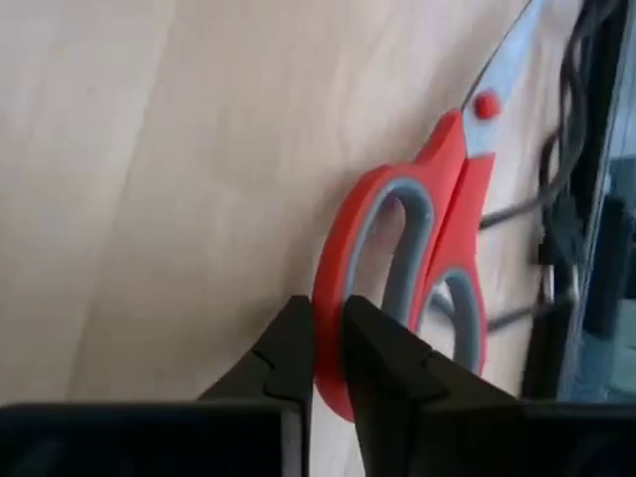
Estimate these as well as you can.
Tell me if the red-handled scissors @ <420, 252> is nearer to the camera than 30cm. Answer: Yes
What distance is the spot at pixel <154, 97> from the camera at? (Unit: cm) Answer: 8cm
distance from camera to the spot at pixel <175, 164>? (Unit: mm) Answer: 88mm
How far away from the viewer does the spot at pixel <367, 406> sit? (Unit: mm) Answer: 78mm
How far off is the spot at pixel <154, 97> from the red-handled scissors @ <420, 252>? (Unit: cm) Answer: 8cm
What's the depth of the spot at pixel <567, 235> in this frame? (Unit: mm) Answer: 244mm
